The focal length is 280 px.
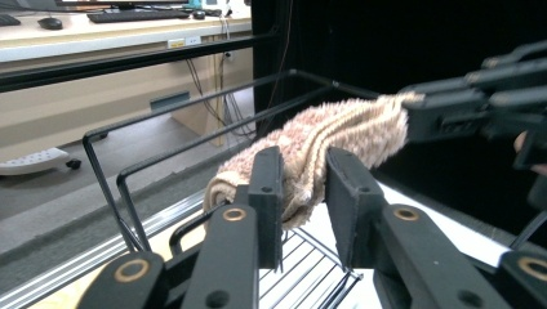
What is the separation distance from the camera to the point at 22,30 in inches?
39.14

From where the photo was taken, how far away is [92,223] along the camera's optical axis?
47.72 inches

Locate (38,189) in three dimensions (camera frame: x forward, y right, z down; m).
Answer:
(1.368, -1.163, 0.174)

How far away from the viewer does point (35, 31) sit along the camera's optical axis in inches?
39.21

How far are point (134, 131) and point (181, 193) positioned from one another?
0.749 metres

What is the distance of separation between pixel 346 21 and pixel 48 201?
5.270ft

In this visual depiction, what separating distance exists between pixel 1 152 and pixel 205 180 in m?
0.799

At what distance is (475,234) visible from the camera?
46.1 cm

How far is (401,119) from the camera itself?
5.88 inches

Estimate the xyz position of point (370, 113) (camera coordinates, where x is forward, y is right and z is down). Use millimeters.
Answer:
(143, 50, -21)

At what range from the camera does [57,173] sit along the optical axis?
148.2 centimetres

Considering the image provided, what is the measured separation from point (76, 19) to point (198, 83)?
56.6 centimetres

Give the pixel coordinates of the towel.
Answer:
[323, 146]

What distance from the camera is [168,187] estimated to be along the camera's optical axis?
4.666 ft

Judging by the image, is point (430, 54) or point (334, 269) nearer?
point (334, 269)

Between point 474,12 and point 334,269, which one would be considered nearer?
point 334,269

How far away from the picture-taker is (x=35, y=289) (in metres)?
0.961
